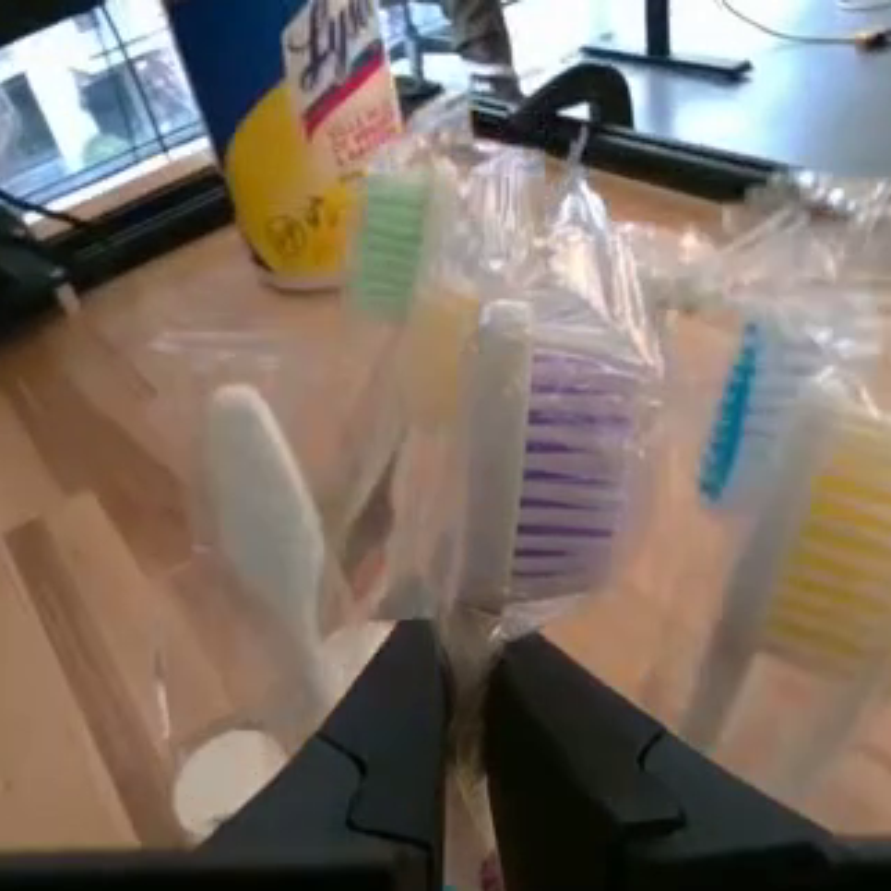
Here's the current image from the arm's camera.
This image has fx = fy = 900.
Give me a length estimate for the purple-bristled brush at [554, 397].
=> 29mm
